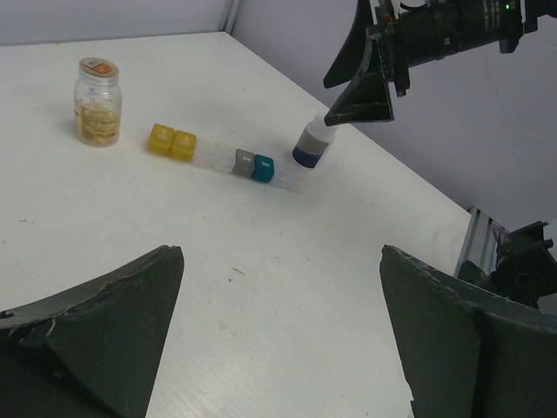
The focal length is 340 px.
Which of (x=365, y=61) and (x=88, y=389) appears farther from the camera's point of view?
(x=365, y=61)

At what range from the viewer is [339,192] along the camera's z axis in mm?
558

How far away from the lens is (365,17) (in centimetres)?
39.3

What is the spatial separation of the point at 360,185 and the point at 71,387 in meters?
0.56

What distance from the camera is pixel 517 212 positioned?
2.273 ft

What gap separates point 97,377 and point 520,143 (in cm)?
76.7

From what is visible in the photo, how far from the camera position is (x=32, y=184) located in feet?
1.16

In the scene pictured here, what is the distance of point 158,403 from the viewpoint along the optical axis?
0.27m

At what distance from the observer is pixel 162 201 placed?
40.4 cm

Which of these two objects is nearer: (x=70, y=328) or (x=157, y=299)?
(x=70, y=328)

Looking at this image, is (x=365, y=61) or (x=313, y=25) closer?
(x=365, y=61)

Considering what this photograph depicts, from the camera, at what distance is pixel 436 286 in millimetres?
96

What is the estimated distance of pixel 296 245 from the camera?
1.454 ft

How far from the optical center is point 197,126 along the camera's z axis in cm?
52.7

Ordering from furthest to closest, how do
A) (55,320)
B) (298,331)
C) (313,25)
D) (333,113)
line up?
(313,25)
(333,113)
(298,331)
(55,320)

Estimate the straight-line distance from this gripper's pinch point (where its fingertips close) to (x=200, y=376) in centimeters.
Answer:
20.3

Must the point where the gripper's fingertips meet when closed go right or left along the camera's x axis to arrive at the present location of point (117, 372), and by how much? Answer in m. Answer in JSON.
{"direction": "left", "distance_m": 0.045}

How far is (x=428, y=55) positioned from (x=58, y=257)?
0.42 metres

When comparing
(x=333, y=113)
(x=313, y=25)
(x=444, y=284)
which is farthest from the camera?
(x=313, y=25)

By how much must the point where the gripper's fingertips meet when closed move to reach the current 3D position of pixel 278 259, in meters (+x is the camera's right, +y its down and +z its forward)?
(-0.001, 0.039, 0.266)

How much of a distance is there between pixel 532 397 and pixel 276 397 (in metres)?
0.28

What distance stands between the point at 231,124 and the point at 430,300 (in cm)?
51.3

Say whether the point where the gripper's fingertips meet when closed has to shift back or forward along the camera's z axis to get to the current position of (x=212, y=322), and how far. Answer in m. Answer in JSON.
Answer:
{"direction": "forward", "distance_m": 0.182}

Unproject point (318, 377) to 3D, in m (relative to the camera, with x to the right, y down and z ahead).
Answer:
(0.039, 0.163, 0.336)

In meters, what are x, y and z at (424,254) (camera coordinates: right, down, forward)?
(0.231, 0.067, 0.540)

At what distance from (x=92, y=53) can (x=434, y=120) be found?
64.5 cm

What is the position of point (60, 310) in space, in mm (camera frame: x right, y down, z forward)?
(-50, 22, 77)
